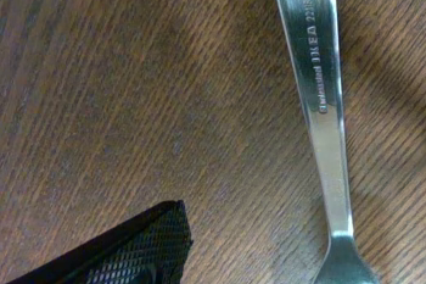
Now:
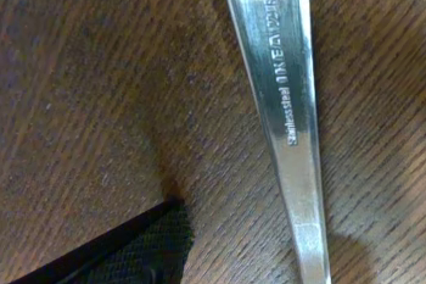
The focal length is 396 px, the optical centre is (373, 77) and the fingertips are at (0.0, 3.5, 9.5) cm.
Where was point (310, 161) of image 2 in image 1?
[337, 127]
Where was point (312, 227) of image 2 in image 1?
[337, 186]
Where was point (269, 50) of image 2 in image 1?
[306, 38]
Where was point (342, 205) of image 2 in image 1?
[361, 167]
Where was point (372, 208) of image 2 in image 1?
[385, 169]
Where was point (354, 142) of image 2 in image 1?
[370, 113]
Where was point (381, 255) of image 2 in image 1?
[393, 211]
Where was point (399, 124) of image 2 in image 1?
[405, 98]
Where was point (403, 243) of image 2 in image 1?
[411, 200]
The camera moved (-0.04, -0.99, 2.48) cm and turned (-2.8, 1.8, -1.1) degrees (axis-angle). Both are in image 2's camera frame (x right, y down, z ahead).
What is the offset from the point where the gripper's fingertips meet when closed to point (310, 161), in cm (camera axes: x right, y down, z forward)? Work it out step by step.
Same point in image 1: (337, 127)
Lens distortion: small
With the camera's turn undone = (337, 127) rotated by (2.8, -1.8, 1.1) degrees = (324, 107)
Parallax in y = 107 - 161 = -54 px
Pixels from centre = 107 - 77 = 30 px
Depth = (focal length × move down - pixels from centre × move ahead) / parallax = (396 × (-0.99) - 30 × 2.48) / (-54) = (-392.04 - 74.4) / (-54) = -466.44 / (-54) = 8.6 cm
Right of the camera = (x - centre x) × depth / focal length = (310 - 373) × 8.6 / 396 = -1.4 cm
Down from the camera = (y - centre y) × depth / focal length = (161 - 77) × 8.6 / 396 = 1.8 cm
From the fingertips = (right, down, depth) - fingertips = (-1.4, 1.8, 8.6) - (0.0, 3.5, 9.5) = (-1.4, -1.7, -0.9) cm
If I closed now, would that point be between the fingertips? no
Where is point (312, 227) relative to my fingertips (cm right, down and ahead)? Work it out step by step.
Same point in image 1: (337, 186)
Lens distortion: small
With the camera's turn undone = (337, 186) rotated by (2.8, -1.8, 1.1) degrees = (323, 165)
Parallax in y = 165 - 227 = -62 px
Pixels from centre = 165 - 77 = 88 px
Depth = (focal length × move down - pixels from centre × move ahead) / parallax = (396 × (-0.99) - 88 × 2.48) / (-62) = (-392.04 - 218.24) / (-62) = -610.28 / (-62) = 9.8 cm
Right of the camera = (x - centre x) × depth / focal length = (312 - 373) × 9.8 / 396 = -1.5 cm
Down from the camera = (y - centre y) × depth / focal length = (227 - 77) × 9.8 / 396 = 3.7 cm
From the fingertips = (right, down, depth) - fingertips = (-1.5, 3.7, 9.8) - (0.0, 3.5, 9.5) = (-1.5, 0.2, 0.3) cm
If I closed now, would that point be between the fingertips? yes
